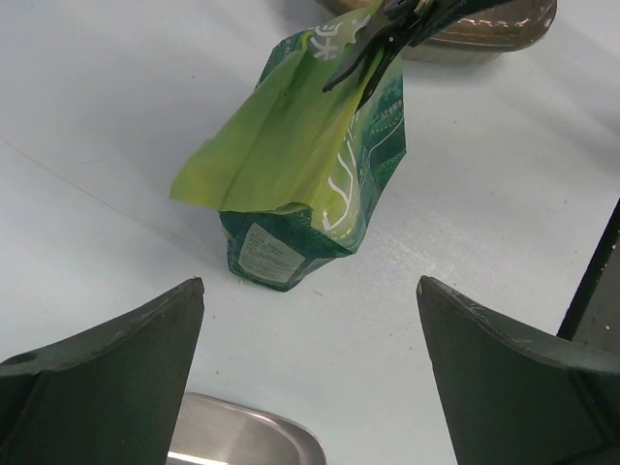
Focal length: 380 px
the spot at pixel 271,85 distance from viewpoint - 21.8 cm
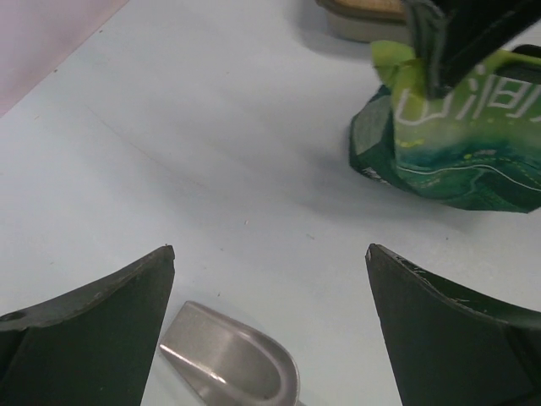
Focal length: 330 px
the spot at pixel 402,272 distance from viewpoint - 10.9 cm
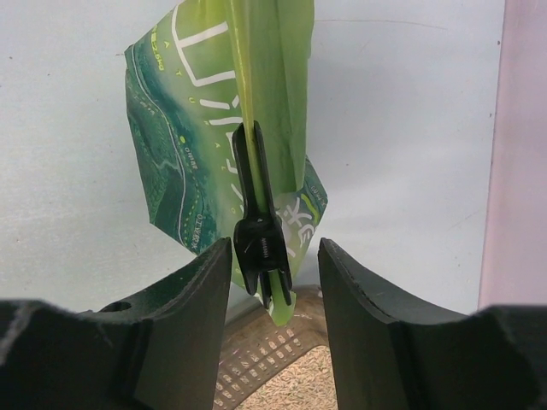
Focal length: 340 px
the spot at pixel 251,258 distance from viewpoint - 14.9 cm
